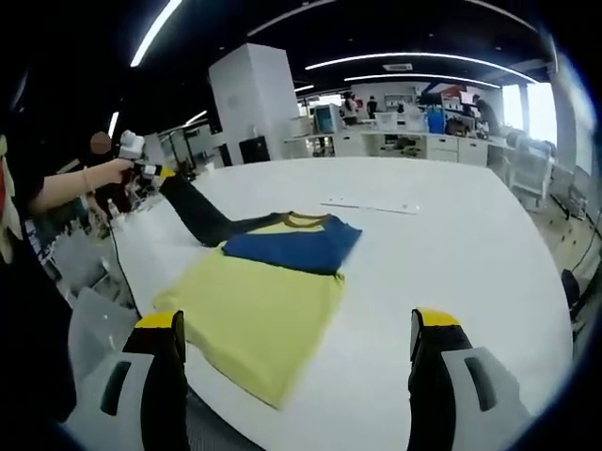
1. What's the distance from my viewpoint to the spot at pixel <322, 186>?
29 in
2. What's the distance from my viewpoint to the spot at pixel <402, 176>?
28 in
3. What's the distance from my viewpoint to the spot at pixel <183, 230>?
26 in
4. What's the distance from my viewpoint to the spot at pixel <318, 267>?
15 in
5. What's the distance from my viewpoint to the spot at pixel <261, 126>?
108 in
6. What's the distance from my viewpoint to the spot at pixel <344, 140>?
89 in
